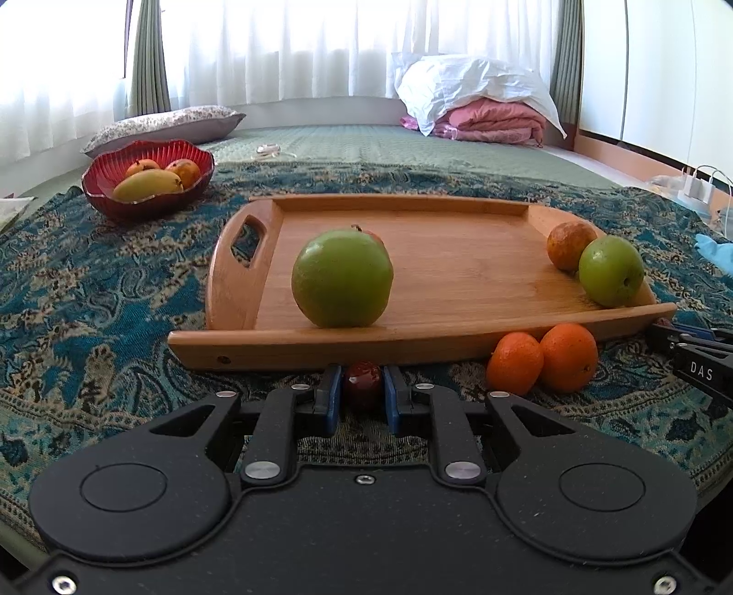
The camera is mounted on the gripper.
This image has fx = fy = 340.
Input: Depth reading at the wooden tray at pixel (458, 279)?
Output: 26.5 centimeters
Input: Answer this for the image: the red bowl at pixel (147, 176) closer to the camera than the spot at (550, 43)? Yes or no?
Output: yes
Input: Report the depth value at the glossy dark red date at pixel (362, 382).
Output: 14.0 centimeters
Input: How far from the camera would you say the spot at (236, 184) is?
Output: 50.9 centimeters
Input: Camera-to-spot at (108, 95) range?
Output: 105.4 centimeters
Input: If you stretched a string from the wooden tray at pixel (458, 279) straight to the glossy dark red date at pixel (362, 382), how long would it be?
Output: 15.3 centimeters
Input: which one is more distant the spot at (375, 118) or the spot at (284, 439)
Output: the spot at (375, 118)
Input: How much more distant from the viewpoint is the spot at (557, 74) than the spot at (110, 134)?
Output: 45.0 centimeters
